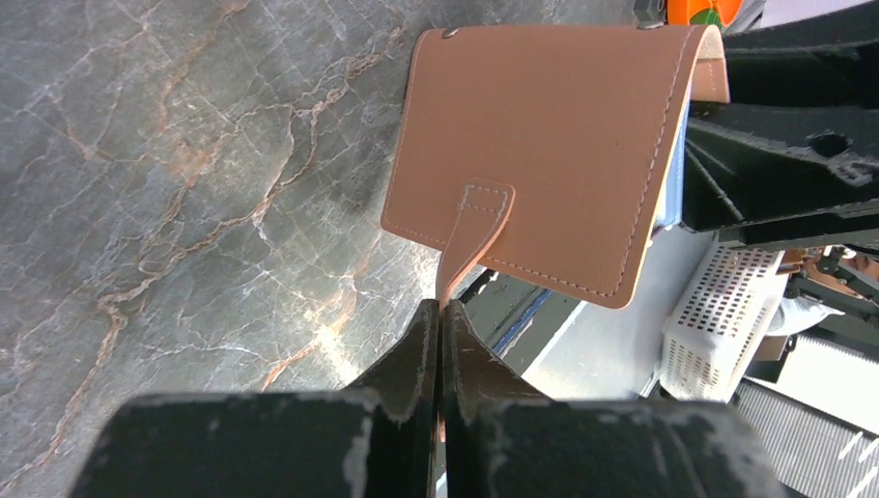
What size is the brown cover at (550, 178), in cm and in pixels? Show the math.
Real span ≈ 7.9 cm
Opposite edges: (531, 281), (580, 26)
Apparent span = √((580 - 531)² + (281 - 26)²) = 260 px
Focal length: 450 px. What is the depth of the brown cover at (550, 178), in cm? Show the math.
Distance = focal length × real span / apparent span = 450 × 7.9 / 260 = 13.7 cm
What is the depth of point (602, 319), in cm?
46.0
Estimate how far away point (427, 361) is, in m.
0.091
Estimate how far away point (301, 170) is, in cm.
15.7
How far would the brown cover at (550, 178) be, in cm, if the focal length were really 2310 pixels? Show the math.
Distance = focal length × real span / apparent span = 2310 × 7.9 / 260 = 70.2 cm
